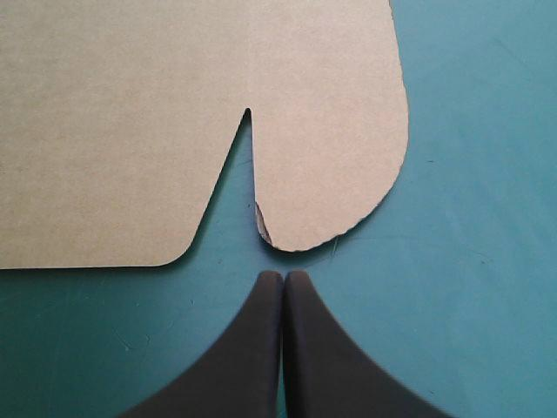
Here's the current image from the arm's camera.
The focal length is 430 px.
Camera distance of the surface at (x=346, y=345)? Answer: Roughly 82 mm.
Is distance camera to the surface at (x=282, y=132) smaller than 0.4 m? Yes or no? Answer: Yes.
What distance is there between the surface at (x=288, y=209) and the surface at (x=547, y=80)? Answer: Roughly 181 mm.
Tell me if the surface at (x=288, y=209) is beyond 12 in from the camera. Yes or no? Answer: No.
